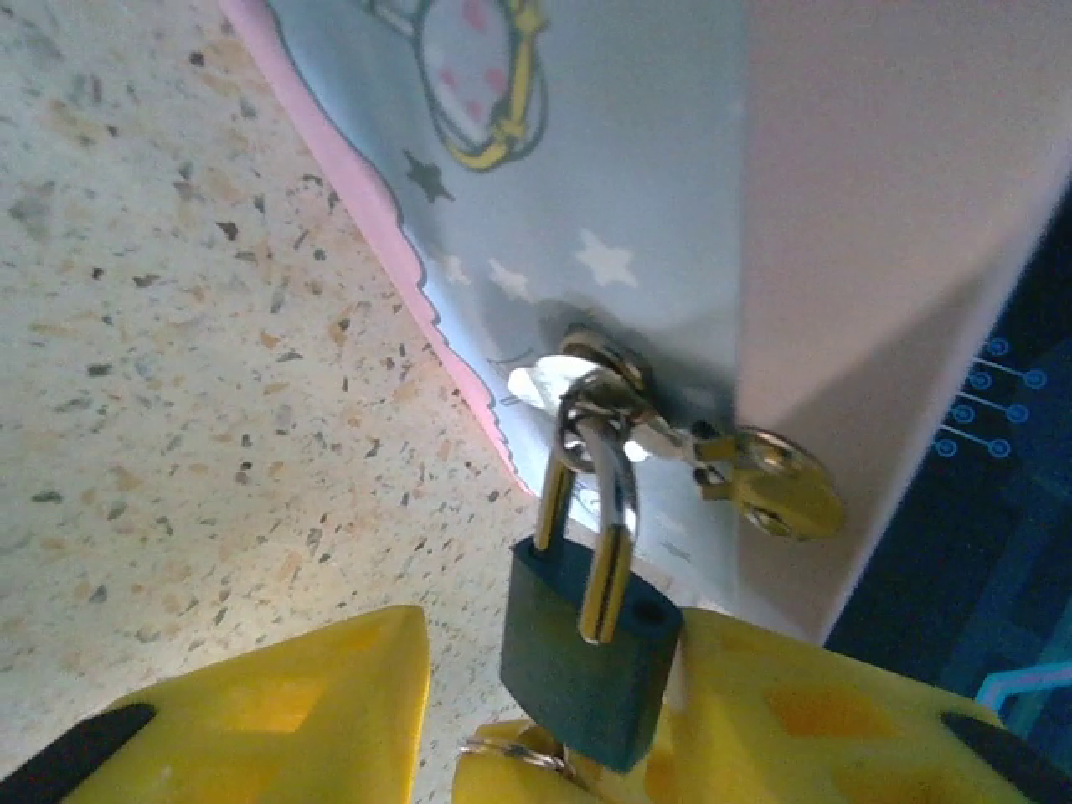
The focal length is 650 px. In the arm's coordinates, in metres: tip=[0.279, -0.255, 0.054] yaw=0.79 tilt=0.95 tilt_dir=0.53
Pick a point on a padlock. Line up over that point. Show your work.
Padlock: at (590, 650)
Where the gripper would land: (544, 640)
Error right in the picture ≈ -0.001 m
Error up in the picture ≈ 0.008 m
Picture right, in the arm's axes = (cos(yaw), sin(yaw)) = (cos(0.79), sin(0.79)) = (0.704, 0.710)
Picture up, in the arm's axes = (-sin(yaw), cos(yaw)) = (-0.710, 0.704)
Move = error right × picture right + error up × picture up = -0.001 × (0.704, 0.710) + 0.008 × (-0.710, 0.704) = (-0.006, 0.005) m
Target = tip + move = (0.279, -0.255) + (-0.006, 0.005) = (0.273, -0.250) m
Length of the move = √((-0.006)² + 0.005²) = 0.008 m
Lined up already (within 0.02 m)? 0.008 < 0.02, so yes
